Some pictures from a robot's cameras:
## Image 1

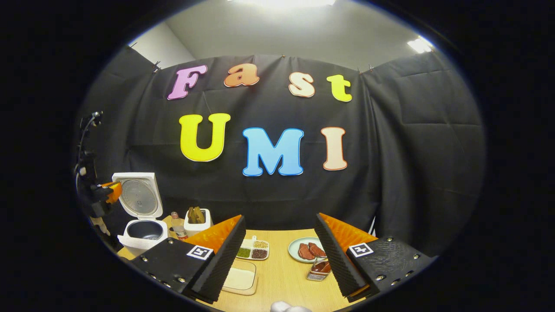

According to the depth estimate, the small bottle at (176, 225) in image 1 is 0.404 m from the camera.
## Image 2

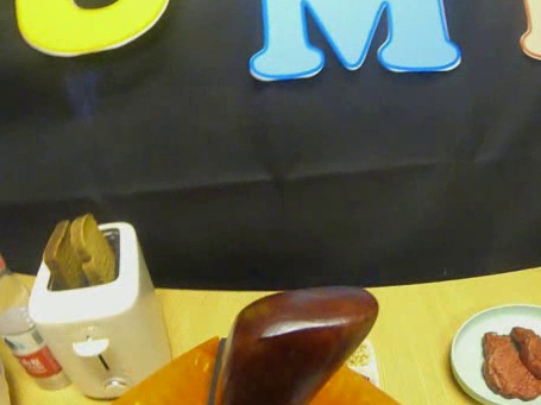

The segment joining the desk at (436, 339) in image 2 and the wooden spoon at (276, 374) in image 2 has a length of 0.465 m.
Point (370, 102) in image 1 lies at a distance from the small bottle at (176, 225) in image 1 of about 1.546 m.
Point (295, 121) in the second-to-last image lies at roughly 0.812 m from the camera.
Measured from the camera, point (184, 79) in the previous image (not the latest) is 0.673 m away.
